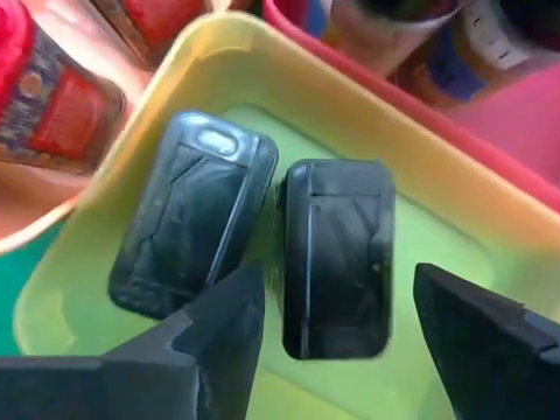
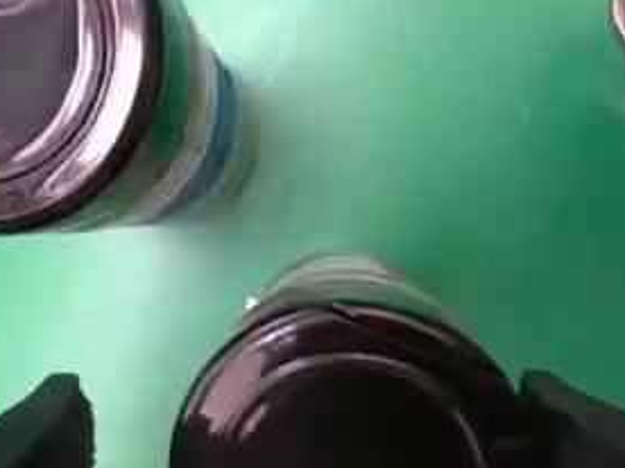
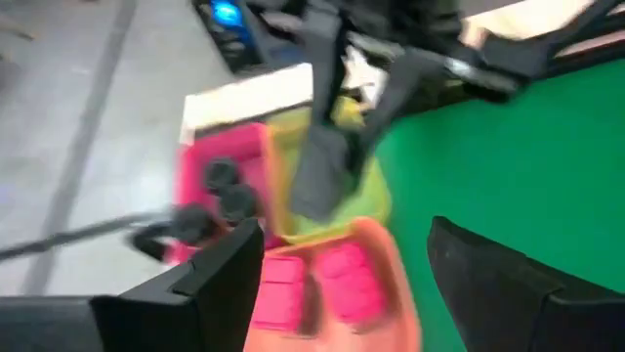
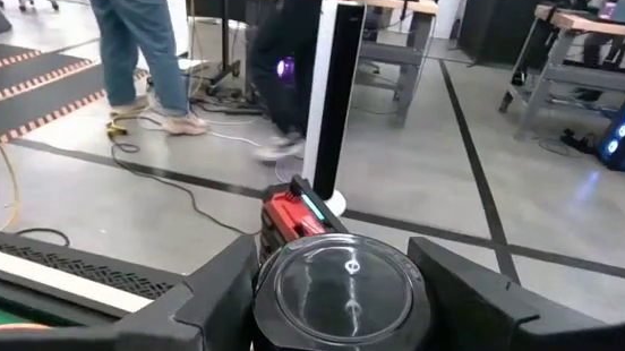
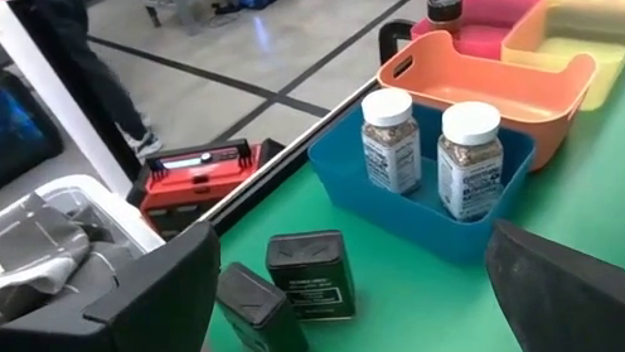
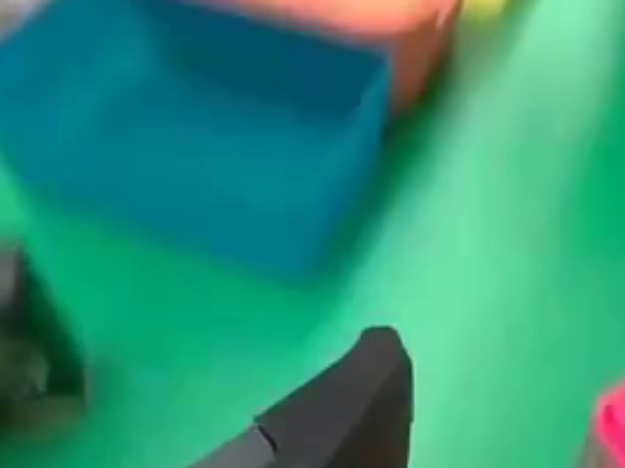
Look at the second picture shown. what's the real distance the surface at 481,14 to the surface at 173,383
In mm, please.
120 millimetres

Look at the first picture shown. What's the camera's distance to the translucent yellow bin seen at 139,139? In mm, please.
122 millimetres

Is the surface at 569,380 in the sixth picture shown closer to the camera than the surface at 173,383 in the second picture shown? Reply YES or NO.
NO

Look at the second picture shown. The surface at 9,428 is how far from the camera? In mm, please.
80 millimetres

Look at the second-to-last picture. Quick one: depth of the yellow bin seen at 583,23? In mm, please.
561 millimetres

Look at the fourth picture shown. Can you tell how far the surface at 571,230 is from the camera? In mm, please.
1879 millimetres

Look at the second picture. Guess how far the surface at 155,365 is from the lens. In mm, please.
190 millimetres

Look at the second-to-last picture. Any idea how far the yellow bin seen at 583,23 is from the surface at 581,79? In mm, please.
207 millimetres

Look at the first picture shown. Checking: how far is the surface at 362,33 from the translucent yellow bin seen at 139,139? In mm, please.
78 millimetres

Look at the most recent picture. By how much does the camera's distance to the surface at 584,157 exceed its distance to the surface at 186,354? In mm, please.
67 millimetres

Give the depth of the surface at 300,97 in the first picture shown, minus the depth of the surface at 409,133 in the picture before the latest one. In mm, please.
-225 millimetres

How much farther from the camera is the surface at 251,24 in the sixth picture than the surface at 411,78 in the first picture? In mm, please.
269 millimetres

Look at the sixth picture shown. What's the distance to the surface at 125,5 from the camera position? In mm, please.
466 millimetres

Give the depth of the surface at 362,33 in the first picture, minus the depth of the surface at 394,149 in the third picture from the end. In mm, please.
-2313 millimetres

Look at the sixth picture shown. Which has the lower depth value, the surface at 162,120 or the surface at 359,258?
the surface at 359,258

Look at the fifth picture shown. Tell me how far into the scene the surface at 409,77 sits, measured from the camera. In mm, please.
515 millimetres

